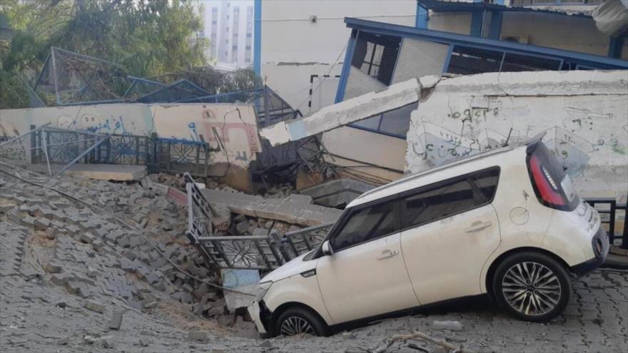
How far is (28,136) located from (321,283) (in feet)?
34.4

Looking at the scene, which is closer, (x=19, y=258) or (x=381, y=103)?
(x=19, y=258)

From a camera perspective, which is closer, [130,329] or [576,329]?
[576,329]

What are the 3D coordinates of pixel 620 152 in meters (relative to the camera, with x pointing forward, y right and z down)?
(12.74, 5.95, -0.46)

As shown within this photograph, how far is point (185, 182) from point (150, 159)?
219 cm

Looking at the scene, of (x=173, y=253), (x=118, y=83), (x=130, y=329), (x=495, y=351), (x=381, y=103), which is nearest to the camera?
(x=495, y=351)

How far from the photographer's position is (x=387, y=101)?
13922 mm

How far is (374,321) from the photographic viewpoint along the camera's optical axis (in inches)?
261

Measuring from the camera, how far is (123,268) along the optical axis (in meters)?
9.86

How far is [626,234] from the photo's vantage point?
29.2ft

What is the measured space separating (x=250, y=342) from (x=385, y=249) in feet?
5.72

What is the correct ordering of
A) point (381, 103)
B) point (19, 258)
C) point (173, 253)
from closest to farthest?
point (19, 258)
point (173, 253)
point (381, 103)

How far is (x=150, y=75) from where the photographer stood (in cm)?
2266

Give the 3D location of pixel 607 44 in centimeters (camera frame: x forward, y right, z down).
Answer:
(1667, 746, -335)

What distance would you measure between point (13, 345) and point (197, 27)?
24486mm

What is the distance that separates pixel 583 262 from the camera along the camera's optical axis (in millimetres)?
5801

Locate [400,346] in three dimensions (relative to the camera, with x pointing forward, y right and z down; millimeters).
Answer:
(5617, 742, 1459)

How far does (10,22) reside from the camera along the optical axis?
24641mm

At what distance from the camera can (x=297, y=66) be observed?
21.5 meters

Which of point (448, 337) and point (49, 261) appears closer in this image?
point (448, 337)

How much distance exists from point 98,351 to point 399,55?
11.3 meters

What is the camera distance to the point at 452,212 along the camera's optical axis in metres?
6.23

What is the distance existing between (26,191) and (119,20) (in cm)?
1390
